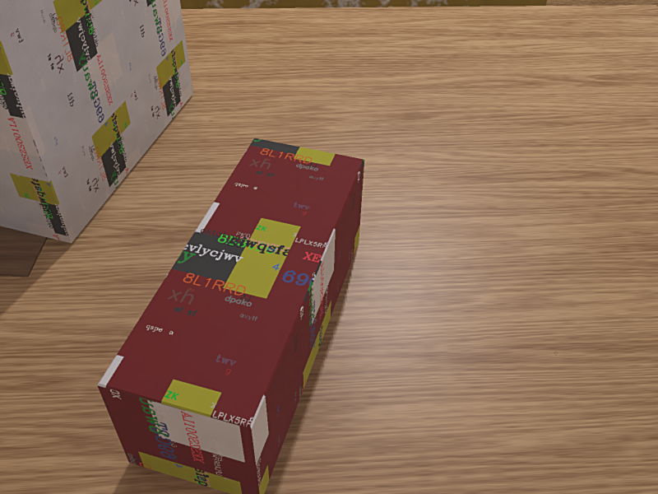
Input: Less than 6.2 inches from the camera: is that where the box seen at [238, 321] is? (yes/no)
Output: no
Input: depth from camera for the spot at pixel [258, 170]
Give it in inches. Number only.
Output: 16
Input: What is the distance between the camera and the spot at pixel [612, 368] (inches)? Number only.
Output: 15
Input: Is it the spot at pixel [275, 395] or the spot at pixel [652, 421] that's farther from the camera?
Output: spot at pixel [652, 421]
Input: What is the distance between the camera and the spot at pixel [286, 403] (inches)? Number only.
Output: 13
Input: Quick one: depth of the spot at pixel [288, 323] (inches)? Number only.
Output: 13
